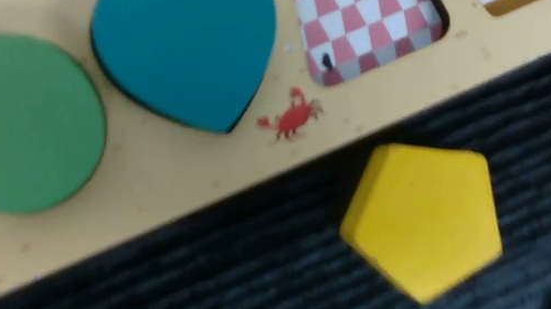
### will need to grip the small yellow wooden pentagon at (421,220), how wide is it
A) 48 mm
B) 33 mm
B

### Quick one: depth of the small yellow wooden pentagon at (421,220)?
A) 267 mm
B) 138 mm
B

